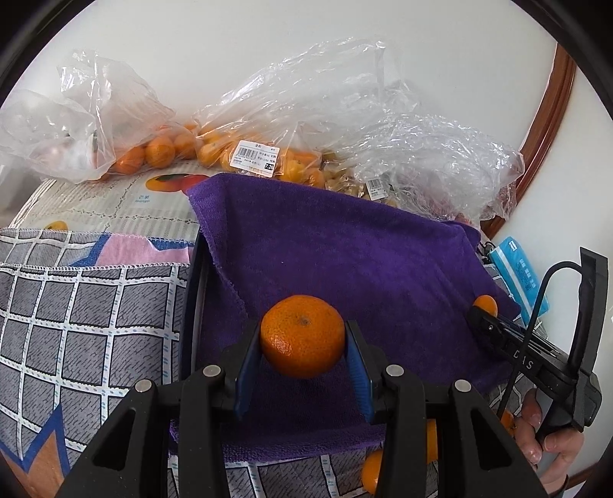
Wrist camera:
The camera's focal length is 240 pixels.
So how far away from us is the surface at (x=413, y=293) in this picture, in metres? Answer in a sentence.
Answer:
Seen from the camera, the surface at (x=413, y=293) lies at a depth of 0.213 m.
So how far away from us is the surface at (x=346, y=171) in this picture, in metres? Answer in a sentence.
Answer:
Seen from the camera, the surface at (x=346, y=171) lies at a depth of 0.271 m.
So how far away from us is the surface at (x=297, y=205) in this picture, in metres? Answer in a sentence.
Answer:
Seen from the camera, the surface at (x=297, y=205) lies at a depth of 0.215 m.
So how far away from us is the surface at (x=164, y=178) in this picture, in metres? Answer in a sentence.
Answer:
Seen from the camera, the surface at (x=164, y=178) lies at a depth of 0.219 m.
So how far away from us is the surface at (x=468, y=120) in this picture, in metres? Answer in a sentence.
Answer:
Seen from the camera, the surface at (x=468, y=120) lies at a depth of 0.321 m.
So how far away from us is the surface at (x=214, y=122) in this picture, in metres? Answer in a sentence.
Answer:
Seen from the camera, the surface at (x=214, y=122) lies at a depth of 0.236 m.
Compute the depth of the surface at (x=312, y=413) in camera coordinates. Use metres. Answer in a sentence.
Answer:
In camera coordinates, the surface at (x=312, y=413) has a depth of 0.117 m.
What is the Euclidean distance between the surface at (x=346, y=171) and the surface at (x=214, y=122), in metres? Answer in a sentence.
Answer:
The vector from the surface at (x=346, y=171) to the surface at (x=214, y=122) has a length of 0.176 m.
